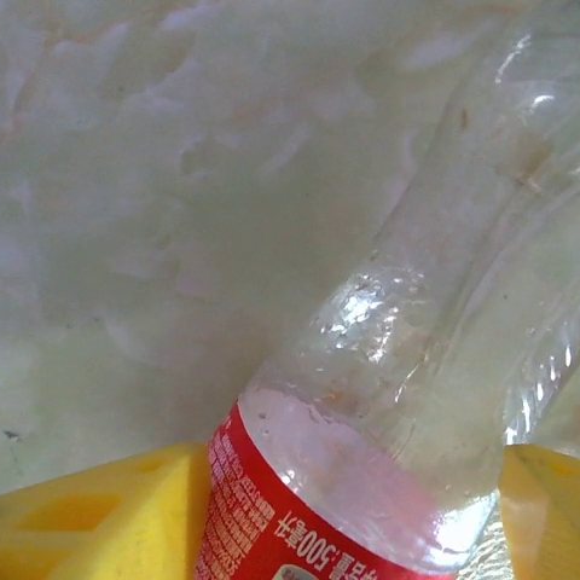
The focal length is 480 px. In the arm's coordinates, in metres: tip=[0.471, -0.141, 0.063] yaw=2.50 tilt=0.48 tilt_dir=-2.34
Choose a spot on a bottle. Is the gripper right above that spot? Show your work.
Bottle: pixel (354, 458)
Where the gripper would land: (353, 438)
Offset right in the image ≈ 0.000 m
Offset up in the image ≈ 0.002 m
Image right, in the arm's axes = (cos(yaw), sin(yaw)) = (cos(2.50), sin(2.50)) = (-0.801, 0.598)
Image up, in the arm's axes = (-sin(yaw), cos(yaw)) = (-0.598, -0.801)
Move = offset right × image right + offset up × image up = 0.000 × (-0.801, 0.598) + 0.002 × (-0.598, -0.801) = (-0.001, -0.002) m
New position = tip + move = (0.471, -0.141) + (-0.001, -0.002) = (0.470, -0.143) m
Length of the move = √((-0.001)² + (-0.002)²) = 0.002 m
Lined up (within 0.02 m)? 0.002 < 0.02, so yes
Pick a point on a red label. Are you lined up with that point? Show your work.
Red label: pixel (264, 534)
Where the gripper would land: (353, 438)
Offset right in the image ≈ -0.015 m
Offset up in the image ≈ -0.008 m
Image right, in the arm's axes = (cos(yaw), sin(yaw)) = (cos(2.50), sin(2.50)) = (-0.801, 0.598)
Image up, in the arm's axes = (-sin(yaw), cos(yaw)) = (-0.598, -0.801)
Move = offset right × image right + offset up × image up = -0.015 × (-0.801, 0.598) + (-0.008) × (-0.598, -0.801) = (0.017, -0.003) m
New position = tip + move = (0.471, -0.141) + (0.017, -0.003) = (0.488, -0.144) m
Length of the move = √(0.017² + (-0.003)²) = 0.017 m
Lined up (within 0.02 m)? 0.017 < 0.02, so yes
